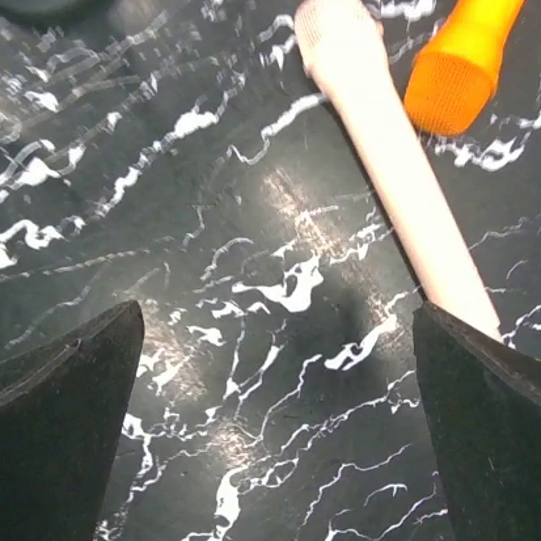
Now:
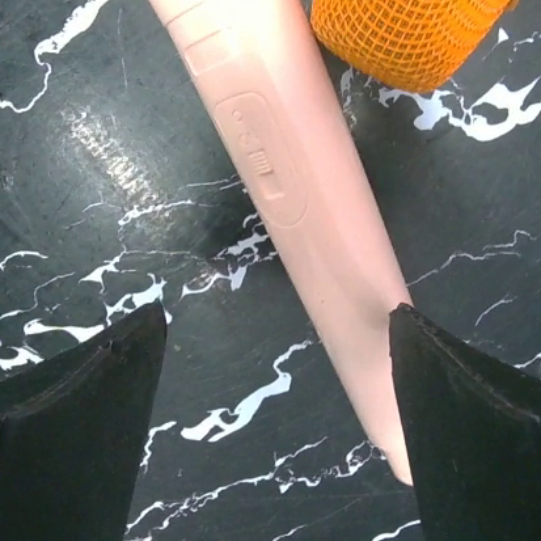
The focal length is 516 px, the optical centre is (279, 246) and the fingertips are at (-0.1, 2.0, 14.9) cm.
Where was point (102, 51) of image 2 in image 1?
[295, 132]
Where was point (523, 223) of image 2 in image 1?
[523, 213]
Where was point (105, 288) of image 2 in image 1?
[285, 260]
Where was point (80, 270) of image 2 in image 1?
[271, 249]
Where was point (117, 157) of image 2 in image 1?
[298, 183]
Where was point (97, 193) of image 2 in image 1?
[286, 203]
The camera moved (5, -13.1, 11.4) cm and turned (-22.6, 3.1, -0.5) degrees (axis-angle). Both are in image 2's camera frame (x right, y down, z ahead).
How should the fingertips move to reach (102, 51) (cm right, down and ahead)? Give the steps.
Same point in image 1: (295, 132)
Lens distortion: small
Without the rotation = (295, 132) rotated by (22.6, -3.1, 0.5) degrees = (269, -116)
Shift in x = 269 − 102 = 167 px
Pixels from centre = 269 − 279 = -10 px
Depth = (focal length × move right − pixels from centre × move ahead) ÷ shift = (516 × 5 − (-10) × 11.4) ÷ 167 = (2580 − (-114)) ÷ 167 = 2694 ÷ 167 = 16.1 cm
Right of the camera = (x − centre x) × depth ÷ focal length = (102 − 279) × 16.1 ÷ 516 = -5.5 cm
Down from the camera = (y − centre y) × depth ÷ focal length = (51 − 246) × 16.1 ÷ 516 = -6.1 cm
From the fingertips = (right, down, depth) − fingertips = (-5.5, -6.1, 16.1) − (-0.1, 2.0, 14.9) = (-5.4, -8.1, 1.2) cm
Between the fingers? no
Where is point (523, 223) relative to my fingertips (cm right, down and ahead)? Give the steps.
Same point in image 1: (523, 213)
Lens distortion: small
Without the rotation = (523, 213) rotated by (22.6, -3.1, 0.5) degrees = (515, -2)
Shift in y = -2 − 223 = -225 px
Pixels from centre = -2 − 246 = -248 px
Depth = (focal length × move down − pixels from centre × move ahead) ÷ shift = (516 × (-13.1) − (-248) × 11.4) ÷ (-225) = (-6759.6 − (-2827.2)) ÷ (-225) = -3932.4 ÷ (-225) = 17.5 cm
Right of the camera = (x − centre x) × depth ÷ focal length = (523 − 279) × 17.5 ÷ 516 = 8.3 cm
Down from the camera = (y − centre y) × depth ÷ focal length = (223 − 246) × 17.5 ÷ 516 = -0.8 cm
From the fingertips = (right, down, depth) − fingertips = (8.3, -0.8, 17.5) − (-0.1, 2.0, 14.9) = (8.4, -2.8, 2.6) cm
Between the fingers? no
